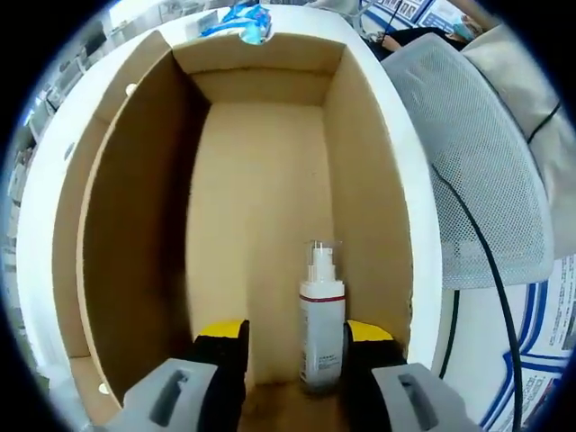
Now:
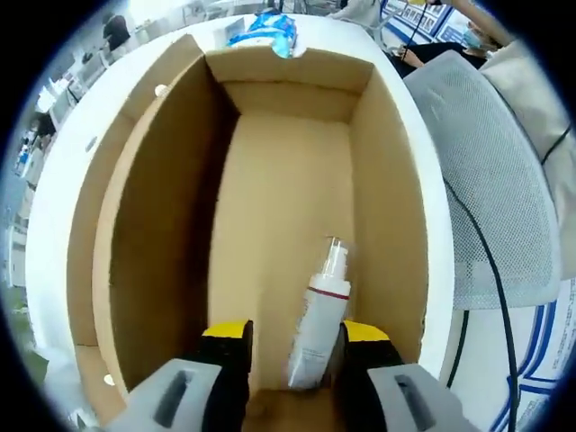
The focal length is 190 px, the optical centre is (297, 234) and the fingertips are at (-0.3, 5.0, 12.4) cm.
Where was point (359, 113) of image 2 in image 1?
[332, 95]
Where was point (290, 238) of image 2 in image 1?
[268, 229]
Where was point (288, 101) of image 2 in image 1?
[259, 87]
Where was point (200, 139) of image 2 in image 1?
[170, 132]
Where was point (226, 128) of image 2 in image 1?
[196, 119]
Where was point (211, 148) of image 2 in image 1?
[181, 141]
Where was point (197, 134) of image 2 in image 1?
[167, 128]
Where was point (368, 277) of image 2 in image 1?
[349, 266]
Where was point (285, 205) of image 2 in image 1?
[260, 195]
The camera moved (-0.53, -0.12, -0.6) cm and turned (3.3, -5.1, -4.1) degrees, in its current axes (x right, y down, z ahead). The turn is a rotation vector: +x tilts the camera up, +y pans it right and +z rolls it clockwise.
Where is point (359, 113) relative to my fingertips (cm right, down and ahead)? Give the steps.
Match in image 1: (332, 95)
Lens distortion: too large to triangulate
Depth by eye ≈ 15.1 cm
Right of the camera ≈ 6.1 cm
Down from the camera ≈ -11.8 cm
Offset = (right, down, depth) - fingertips = (6.1, -11.8, 15.1) - (-0.3, 5.0, 12.4) = (6.4, -16.8, 2.7) cm
Between the fingers? no
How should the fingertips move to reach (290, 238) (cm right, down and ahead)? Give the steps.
Match in image 1: (268, 229)
Lens distortion: small
With the camera's turn undone = (268, 229) rotated by (-3.3, 5.1, 4.1) degrees = (285, 238)
Parallax in x = 285 - 290 = -5 px, too small to triangulate
Depth by eye ≈ 15.7 cm
Right of the camera = (x - centre x) × depth / focal length = (290 - 297) × 15.7 / 190 = -0.6 cm
Down from the camera = (y - centre y) × depth / focal length = (238 - 234) × 15.7 / 190 = 0.3 cm
Offset = (right, down, depth) - fingertips = (-0.6, 0.3, 15.7) - (-0.3, 5.0, 12.4) = (-0.3, -4.7, 3.3) cm
Between the fingers? no
